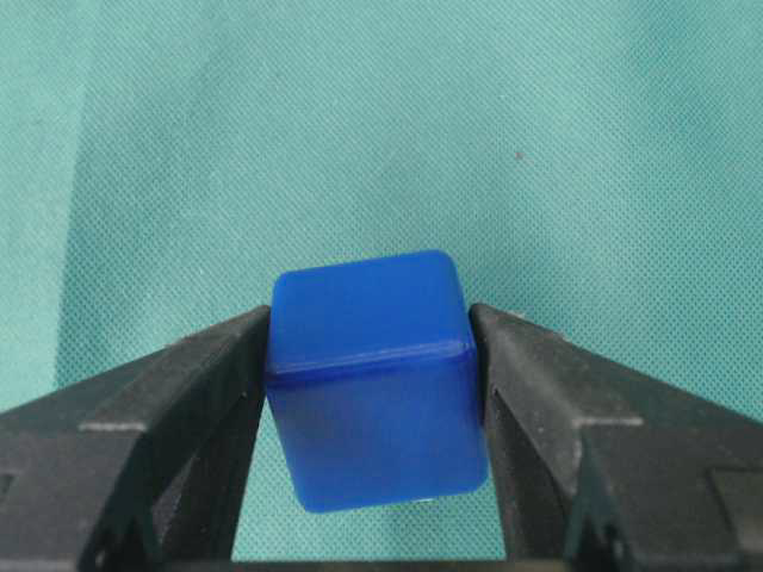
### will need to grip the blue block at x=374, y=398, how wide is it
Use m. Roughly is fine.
Roughly 0.04 m

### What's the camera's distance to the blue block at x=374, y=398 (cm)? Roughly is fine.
Roughly 14 cm

